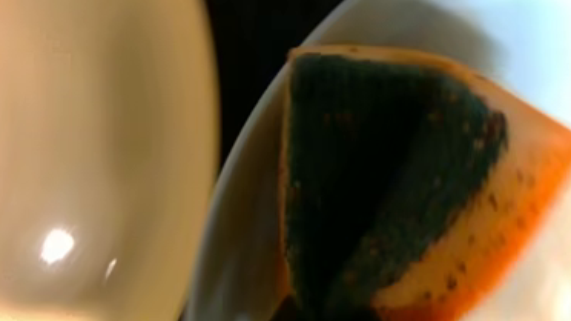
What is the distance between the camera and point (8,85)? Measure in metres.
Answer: 0.112 metres
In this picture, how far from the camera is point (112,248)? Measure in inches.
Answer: 4.5 inches
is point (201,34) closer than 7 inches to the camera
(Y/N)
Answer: Y
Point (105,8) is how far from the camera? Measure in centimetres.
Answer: 11.0 centimetres
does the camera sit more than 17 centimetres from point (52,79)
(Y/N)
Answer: N
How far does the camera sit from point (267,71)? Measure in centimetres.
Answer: 11.1 centimetres
